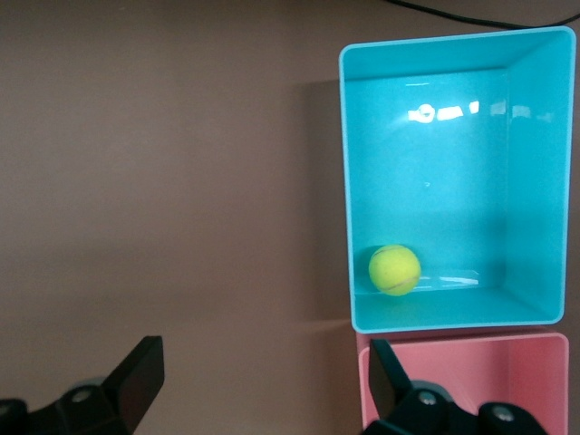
Is the robot's tool lined up with the ball at (393, 266), allowing 2 inches of error? No
Looking at the gripper, is the blue bin at (458, 121) off to its left or its right? Right
Identify whether the end effector should move up or down in the wrist image to point at the blue bin at (458, 121). Up
how far ahead along the gripper direction is the blue bin at (458, 121) Approximately 12.7 inches
Is the gripper going to be short of the ball at (393, 266) even after moving 5.1 inches in the direction it points? Yes
